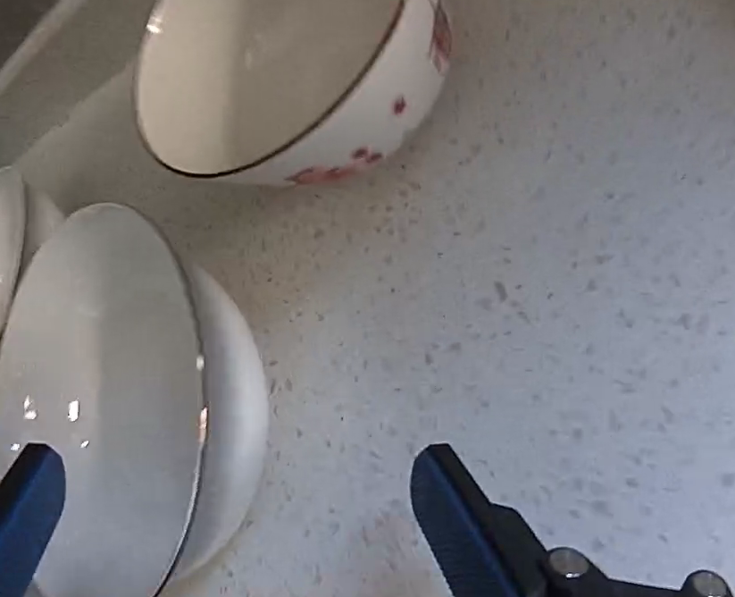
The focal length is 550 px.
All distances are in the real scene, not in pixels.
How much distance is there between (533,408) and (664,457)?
0.142 feet

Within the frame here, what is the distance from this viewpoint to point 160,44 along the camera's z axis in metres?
0.180

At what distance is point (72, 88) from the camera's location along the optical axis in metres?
0.291

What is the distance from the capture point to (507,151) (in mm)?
169

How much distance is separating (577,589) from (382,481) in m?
0.108

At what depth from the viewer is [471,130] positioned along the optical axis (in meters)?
0.176

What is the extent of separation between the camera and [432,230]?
0.586 ft

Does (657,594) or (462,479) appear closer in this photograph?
(657,594)

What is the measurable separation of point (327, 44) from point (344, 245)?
0.082m

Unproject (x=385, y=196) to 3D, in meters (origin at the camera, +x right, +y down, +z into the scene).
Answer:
(0.007, -0.036, 0.190)

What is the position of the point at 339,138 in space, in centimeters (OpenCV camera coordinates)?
(-0.6, -4.2, 13.9)

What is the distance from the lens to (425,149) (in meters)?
0.184

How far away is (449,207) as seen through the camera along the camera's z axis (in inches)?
6.95

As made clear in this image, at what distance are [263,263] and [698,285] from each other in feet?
0.521

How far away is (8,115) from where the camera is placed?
30.7 cm

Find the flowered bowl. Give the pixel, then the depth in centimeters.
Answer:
(295, 36), 20.6 centimeters

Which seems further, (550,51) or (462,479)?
(550,51)

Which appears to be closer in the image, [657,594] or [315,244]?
[657,594]
